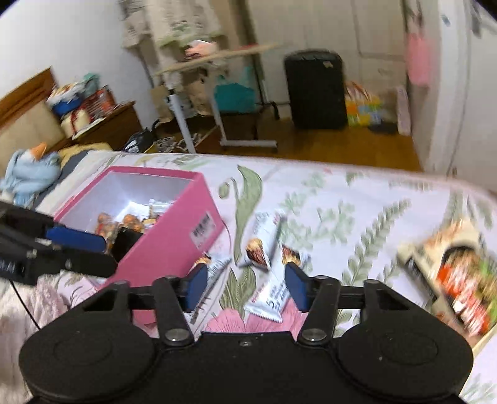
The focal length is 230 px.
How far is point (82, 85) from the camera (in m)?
1.058
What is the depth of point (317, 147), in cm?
131.1
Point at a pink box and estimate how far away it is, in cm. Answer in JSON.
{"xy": [187, 230], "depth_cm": 30.6}
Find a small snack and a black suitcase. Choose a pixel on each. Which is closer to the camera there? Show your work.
Small snack: at (259, 250), depth ≈ 30.4 cm
Black suitcase: at (314, 72), depth ≈ 116.4 cm
Compare the depths: 30.4 < 116.4
Closer to the camera: small snack
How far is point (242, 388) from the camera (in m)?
0.039
